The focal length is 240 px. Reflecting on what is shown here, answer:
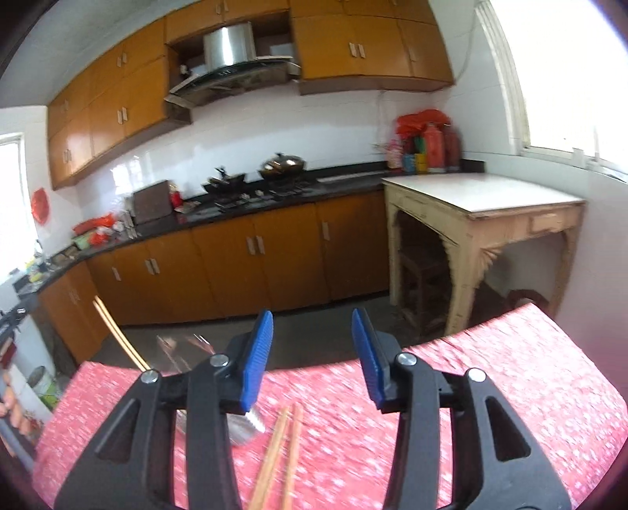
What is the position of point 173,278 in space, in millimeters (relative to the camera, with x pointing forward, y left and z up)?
(1397, 923, -150)

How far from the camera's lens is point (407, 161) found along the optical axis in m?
1.589

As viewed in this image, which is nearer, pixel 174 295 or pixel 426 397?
pixel 426 397

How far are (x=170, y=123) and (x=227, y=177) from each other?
0.683 metres

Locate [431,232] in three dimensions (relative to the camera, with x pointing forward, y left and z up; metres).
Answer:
(1.320, -0.707, 0.144)

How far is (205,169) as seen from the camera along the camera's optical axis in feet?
5.495

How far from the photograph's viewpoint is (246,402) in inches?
2.56

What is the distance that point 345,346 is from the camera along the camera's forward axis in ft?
4.020

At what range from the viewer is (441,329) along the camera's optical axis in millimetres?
1165

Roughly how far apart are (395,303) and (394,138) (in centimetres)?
126.2

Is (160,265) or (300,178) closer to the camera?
(160,265)

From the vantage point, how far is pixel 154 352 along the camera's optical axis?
1.284 metres

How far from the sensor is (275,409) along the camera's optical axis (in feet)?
1.067

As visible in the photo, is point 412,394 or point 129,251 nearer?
point 412,394

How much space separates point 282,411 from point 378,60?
5.810 ft

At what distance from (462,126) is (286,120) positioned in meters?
1.320

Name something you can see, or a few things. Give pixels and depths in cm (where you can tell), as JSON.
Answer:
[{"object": "strainer", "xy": [245, 428], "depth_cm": 28.0}, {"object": "chopsticks", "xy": [275, 451], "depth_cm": 25.2}, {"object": "cloth", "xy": [510, 373]}, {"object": "cream side table", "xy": [483, 204], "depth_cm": 55.2}]

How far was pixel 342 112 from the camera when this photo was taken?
159.2 cm
